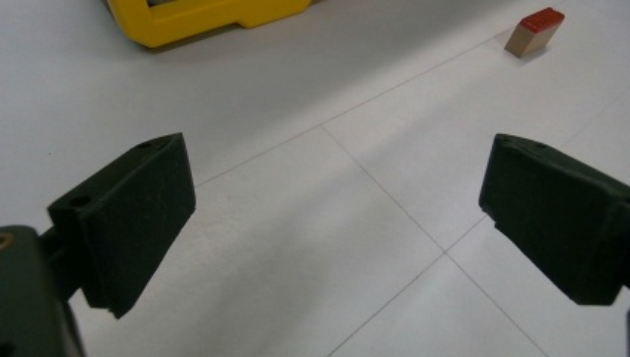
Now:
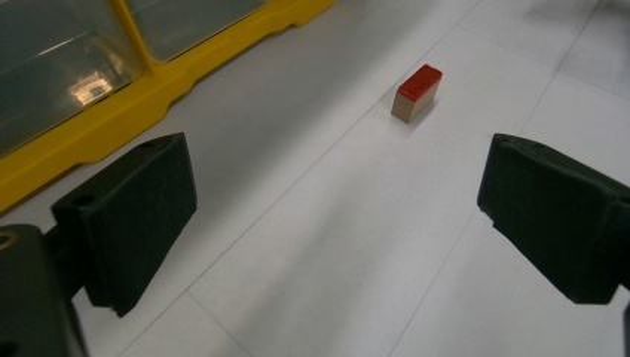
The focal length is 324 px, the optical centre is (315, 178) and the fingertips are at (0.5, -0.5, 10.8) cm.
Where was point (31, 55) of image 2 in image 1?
out of view
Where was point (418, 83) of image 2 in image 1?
[541, 19]
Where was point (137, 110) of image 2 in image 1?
out of view
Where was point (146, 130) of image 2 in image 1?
[288, 16]
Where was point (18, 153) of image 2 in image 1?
out of view
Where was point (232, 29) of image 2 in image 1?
out of view
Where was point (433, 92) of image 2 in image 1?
[549, 35]
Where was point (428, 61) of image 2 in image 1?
[552, 6]
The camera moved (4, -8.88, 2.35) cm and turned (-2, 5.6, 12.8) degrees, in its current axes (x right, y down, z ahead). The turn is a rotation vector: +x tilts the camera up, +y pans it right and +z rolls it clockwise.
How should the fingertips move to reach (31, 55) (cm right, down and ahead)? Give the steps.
Same point in image 1: out of view, so can't triangulate
Estimated depth ≈ 20.0 cm
Right of the camera ≈ -17.7 cm
Down from the camera ≈ -7.7 cm
From the fingertips = (right, down, depth) - fingertips = (-17.7, -7.7, 20.0) - (0.5, -0.5, 10.8) = (-18.2, -7.2, 9.2) cm
Would closing now pinch that exact spot? no
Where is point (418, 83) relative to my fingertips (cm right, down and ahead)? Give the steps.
Same point in image 1: (541, 19)
Lens distortion: small
With the camera's turn undone = (541, 19) rotated by (2, -5.6, -12.8) degrees = (461, -27)
Parallax in y = -27 - 83 = -110 px
Pixels from centre = -27 - 178 = -205 px
Depth = (focal length × move down - pixels from centre × move ahead) / parallax = (324 × (-8.88) - (-205) × 2.35) / (-110) = (-2877.12 - (-481.75)) / (-110) = -2395.37 / (-110) = 21.8 cm
Right of the camera = (x - centre x) × depth / focal length = (418 - 315) × 21.8 / 324 = 6.9 cm
Down from the camera = (y - centre y) × depth / focal length = (83 - 178) × 21.8 / 324 = -6.4 cm
From the fingertips = (right, down, depth) - fingertips = (6.9, -6.4, 21.8) - (0.5, -0.5, 10.8) = (6.4, -5.9, 11.0) cm
Would closing now pinch that exact spot? no
